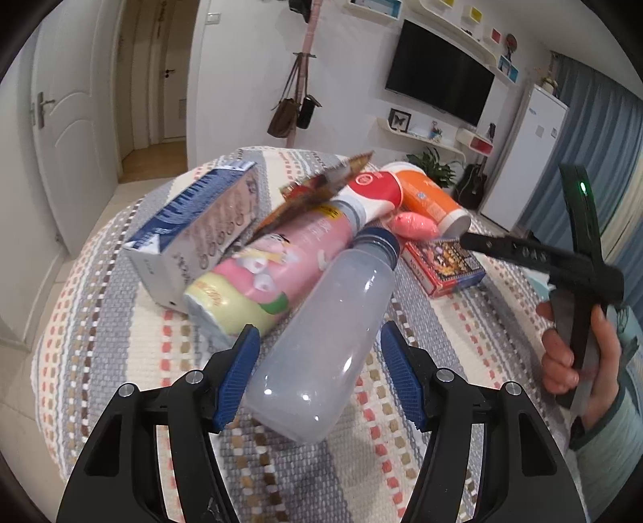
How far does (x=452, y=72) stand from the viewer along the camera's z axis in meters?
1.31

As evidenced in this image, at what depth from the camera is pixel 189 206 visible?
0.479 feet

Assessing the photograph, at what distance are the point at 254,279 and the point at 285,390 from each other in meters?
0.06

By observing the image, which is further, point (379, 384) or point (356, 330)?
point (379, 384)

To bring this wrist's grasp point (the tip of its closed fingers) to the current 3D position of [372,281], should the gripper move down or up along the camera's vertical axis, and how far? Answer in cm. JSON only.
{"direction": "up", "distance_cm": 2.6}

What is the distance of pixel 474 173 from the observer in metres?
2.12

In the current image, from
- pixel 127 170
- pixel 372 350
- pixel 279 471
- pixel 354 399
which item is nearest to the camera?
pixel 279 471

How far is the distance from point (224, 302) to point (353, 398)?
0.324 ft

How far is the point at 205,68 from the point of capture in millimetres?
1054

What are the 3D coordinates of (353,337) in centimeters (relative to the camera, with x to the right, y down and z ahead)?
(1.5, 3.3, 11.1)

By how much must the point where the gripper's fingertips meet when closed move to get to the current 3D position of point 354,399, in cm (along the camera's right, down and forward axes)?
(2.1, 5.0, 0.9)

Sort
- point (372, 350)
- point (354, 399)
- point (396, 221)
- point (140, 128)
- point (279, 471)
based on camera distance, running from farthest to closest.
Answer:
point (140, 128), point (396, 221), point (372, 350), point (354, 399), point (279, 471)

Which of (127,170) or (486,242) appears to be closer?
(486,242)

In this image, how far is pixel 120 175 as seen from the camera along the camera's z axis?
1.60 m

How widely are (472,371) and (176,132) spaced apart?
3439 millimetres

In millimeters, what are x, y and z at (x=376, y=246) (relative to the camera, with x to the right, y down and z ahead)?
(38, -13, 169)

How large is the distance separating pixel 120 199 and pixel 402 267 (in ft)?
6.81

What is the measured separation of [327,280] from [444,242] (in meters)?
0.18

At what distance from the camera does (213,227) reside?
0.16 metres

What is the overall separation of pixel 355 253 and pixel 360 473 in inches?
5.39

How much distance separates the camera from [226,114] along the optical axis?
1337 millimetres

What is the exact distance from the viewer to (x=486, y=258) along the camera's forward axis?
0.29 meters

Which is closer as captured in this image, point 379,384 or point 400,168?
point 379,384

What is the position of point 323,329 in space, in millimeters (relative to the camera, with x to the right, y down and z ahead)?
(1, 29, 111)

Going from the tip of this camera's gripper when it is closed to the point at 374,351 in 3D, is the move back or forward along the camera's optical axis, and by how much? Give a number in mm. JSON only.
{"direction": "forward", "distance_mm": 37}

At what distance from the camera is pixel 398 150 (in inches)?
72.92

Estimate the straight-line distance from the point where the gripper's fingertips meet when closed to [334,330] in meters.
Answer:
0.02
